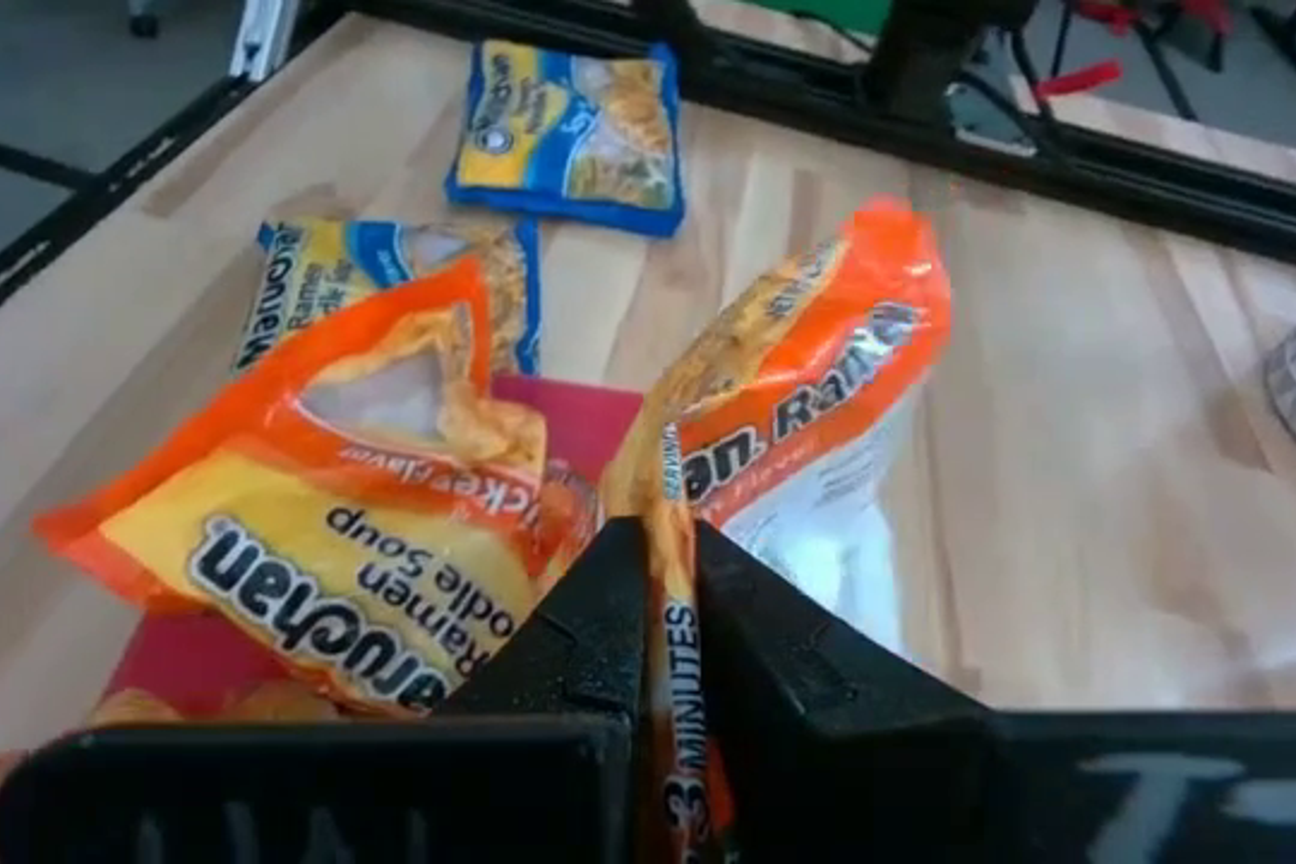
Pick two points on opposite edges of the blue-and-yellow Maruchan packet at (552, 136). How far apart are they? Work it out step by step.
Real size ≈ 11.1 cm
Opposite edges: (463, 134), (676, 141)
Size in pixels = √((676 - 463)² + (141 - 134)²) = 213 px
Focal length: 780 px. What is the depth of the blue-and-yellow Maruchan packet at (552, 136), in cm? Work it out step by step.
Depth = focal length × real size / size in pixels = 780 × 11.1 / 213 = 40.6 cm
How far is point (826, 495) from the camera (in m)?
0.131
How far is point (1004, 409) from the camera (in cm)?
35.4
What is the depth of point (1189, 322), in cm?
42.6
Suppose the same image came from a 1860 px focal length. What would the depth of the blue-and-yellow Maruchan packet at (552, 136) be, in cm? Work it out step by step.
Depth = focal length × real size / size in pixels = 1860 × 11.1 / 213 = 96.9 cm
